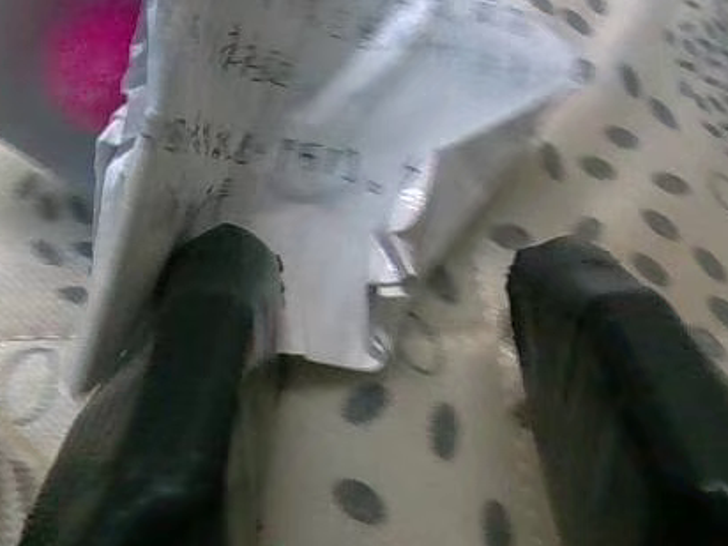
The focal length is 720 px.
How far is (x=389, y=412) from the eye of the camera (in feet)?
0.379

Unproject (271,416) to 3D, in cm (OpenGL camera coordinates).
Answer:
(-1.3, -2.0, -10.3)

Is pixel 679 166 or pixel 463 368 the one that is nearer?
pixel 463 368

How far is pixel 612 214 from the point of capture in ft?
0.489

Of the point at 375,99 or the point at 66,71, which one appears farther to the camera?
the point at 375,99

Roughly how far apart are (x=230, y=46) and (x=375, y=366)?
5.3 cm

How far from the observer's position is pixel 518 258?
0.376 feet

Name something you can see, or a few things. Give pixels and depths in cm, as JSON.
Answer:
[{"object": "crumpled wrapper", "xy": [308, 149], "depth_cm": 11.7}]

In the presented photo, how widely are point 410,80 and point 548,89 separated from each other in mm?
24

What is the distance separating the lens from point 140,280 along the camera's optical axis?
0.300 feet

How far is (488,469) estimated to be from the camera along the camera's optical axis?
11.8cm

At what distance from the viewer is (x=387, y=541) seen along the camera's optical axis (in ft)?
0.357

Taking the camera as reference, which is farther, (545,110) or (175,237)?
(545,110)

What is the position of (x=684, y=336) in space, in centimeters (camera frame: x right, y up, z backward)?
(3.2, -0.6, -7.3)

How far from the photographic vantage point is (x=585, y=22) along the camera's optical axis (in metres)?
0.171

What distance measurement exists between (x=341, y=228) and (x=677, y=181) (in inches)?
3.32

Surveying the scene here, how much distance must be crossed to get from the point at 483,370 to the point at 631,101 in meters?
0.080

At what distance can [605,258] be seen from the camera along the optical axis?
0.105m
